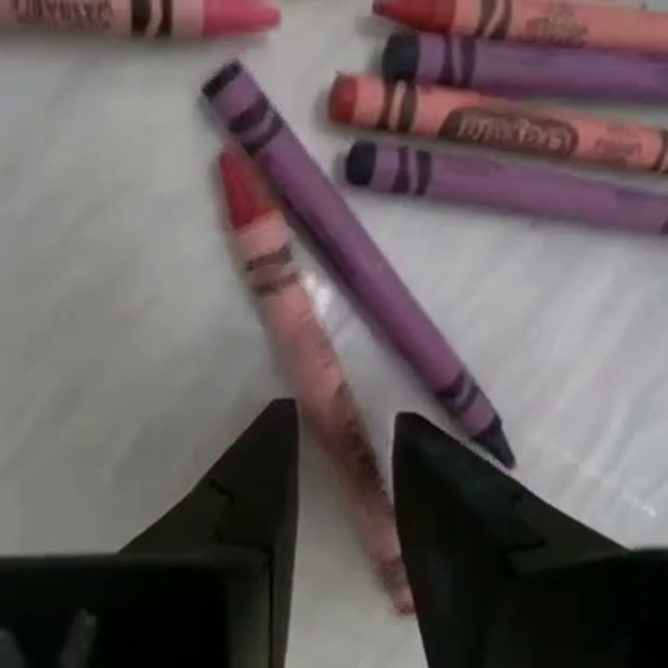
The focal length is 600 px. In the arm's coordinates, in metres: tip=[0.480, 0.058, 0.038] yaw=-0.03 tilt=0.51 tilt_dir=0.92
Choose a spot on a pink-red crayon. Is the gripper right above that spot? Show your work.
Pink-red crayon: at (292, 307)
Where the gripper would land: (335, 437)
Error right in the image ≈ -0.010 m
Error up in the image ≈ 0.024 m
Image right, in the arm's axes = (cos(yaw), sin(yaw)) = (cos(-0.03), sin(-0.03)) = (1.000, -0.030)
Image up, in the arm's axes = (-sin(yaw), cos(yaw)) = (0.030, 1.000)
Move = error right × image right + error up × image up = -0.010 × (1.000, -0.030) + 0.024 × (0.030, 1.000) = (-0.009, 0.024) m
New position = tip + move = (0.480, 0.058) + (-0.009, 0.024) = (0.471, 0.082) m
Length of the move = √((-0.009)² + 0.024²) = 0.026 m
Lined up (within 0.02 m)? 0.026 ≥ 0.02, so no
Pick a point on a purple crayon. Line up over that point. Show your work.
Purple crayon: at (338, 251)
Where the gripper would land: (335, 437)
Error right in the image ≈ -0.002 m
Error up in the image ≈ 0.034 m
Image right, in the arm's axes = (cos(yaw), sin(yaw)) = (cos(-0.03), sin(-0.03)) = (1.000, -0.030)
Image up, in the arm's axes = (-sin(yaw), cos(yaw)) = (0.030, 1.000)
Move = error right × image right + error up × image up = -0.002 × (1.000, -0.030) + 0.034 × (0.030, 1.000) = (-0.001, 0.034) m
New position = tip + move = (0.480, 0.058) + (-0.001, 0.034) = (0.479, 0.092) m
Length of the move = √((-0.001)² + 0.034²) = 0.034 m
Lined up before the move (within 0.02 m)? 0.034 ≥ 0.02, so no
